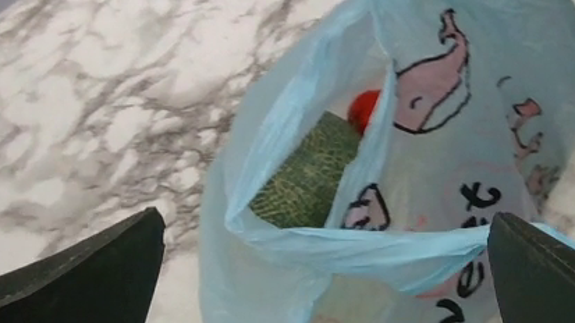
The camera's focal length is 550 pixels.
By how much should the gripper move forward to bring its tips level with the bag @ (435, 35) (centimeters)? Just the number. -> 11
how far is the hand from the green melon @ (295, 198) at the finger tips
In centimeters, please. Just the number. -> 22
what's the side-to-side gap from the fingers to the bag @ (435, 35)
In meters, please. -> right 0.04
